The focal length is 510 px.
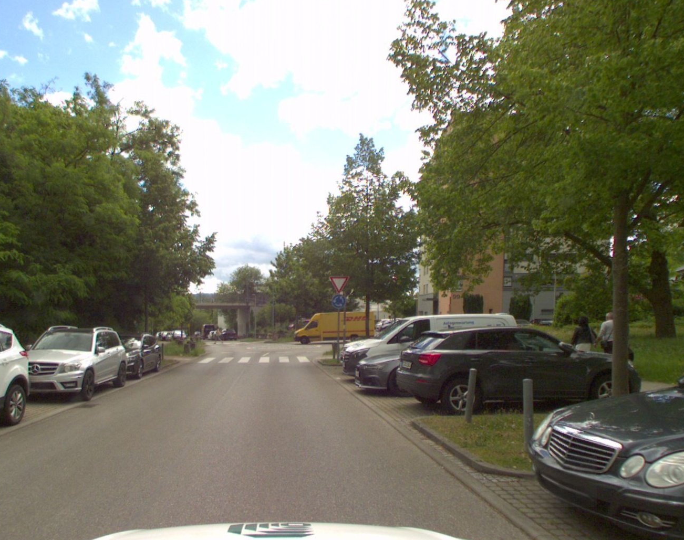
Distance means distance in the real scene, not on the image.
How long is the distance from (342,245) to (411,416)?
16046 mm

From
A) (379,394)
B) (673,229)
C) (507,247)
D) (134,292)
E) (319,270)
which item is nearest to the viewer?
(673,229)

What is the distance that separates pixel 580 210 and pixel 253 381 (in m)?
9.72

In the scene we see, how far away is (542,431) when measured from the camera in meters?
4.56

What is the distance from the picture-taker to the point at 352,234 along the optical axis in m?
22.0

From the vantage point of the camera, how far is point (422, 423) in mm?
7690

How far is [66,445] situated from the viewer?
6.43 metres

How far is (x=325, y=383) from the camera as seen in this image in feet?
47.3

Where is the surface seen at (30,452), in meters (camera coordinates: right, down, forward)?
(-4.15, 2.38, 6.02)

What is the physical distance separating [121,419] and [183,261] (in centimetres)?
1160

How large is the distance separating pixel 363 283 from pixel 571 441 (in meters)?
18.3

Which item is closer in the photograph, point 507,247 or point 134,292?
point 134,292

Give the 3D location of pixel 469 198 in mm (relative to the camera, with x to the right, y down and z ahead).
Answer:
(1727, -958, 7758)

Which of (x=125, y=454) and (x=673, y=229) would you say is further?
(x=673, y=229)

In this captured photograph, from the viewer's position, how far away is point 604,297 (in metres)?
27.6

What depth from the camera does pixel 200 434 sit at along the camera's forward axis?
7193mm

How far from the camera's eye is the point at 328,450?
637 centimetres

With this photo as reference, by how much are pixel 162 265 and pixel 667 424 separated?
17.7m

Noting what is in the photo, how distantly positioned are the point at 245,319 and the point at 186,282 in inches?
2255

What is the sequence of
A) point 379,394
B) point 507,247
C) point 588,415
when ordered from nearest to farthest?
point 588,415 → point 379,394 → point 507,247

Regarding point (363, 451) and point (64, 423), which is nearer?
point (363, 451)

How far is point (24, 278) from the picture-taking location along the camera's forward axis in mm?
18257

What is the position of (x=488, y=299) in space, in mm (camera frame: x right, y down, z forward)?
(15617, 3465, 59600)
